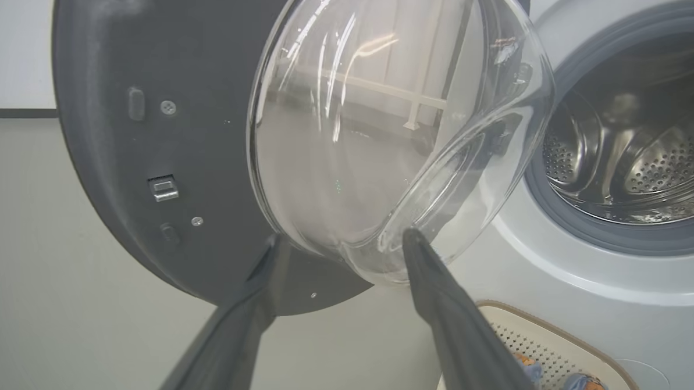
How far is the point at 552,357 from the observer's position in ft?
1.633

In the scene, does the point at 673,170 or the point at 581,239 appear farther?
the point at 673,170

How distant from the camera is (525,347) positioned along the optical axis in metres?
0.522

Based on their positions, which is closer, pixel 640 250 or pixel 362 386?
pixel 640 250

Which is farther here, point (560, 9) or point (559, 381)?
point (559, 381)

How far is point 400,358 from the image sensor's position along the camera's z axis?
560mm

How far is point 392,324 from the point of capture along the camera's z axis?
619mm

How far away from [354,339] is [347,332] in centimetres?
2.0

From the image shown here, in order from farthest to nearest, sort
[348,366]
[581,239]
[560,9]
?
[348,366]
[581,239]
[560,9]

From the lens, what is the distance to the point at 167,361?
1.659ft

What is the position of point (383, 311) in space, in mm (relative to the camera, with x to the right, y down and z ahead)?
(81, 259, 641)

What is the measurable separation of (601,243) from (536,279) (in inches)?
4.72

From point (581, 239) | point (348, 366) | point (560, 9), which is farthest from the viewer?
point (348, 366)

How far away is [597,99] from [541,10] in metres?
0.356

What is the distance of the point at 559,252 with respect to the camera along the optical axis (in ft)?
1.550

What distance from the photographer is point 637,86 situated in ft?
1.707

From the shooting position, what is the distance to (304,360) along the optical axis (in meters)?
0.541

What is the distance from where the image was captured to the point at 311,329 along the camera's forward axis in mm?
591

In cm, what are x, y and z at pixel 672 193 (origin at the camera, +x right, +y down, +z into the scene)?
(70.4, -0.2, 57.1)

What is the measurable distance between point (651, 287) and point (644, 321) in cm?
6.0

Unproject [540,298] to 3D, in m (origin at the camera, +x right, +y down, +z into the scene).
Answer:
(0.351, 0.188, 0.508)

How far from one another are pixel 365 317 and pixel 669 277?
51.4 centimetres

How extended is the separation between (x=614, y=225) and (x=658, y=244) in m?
0.058
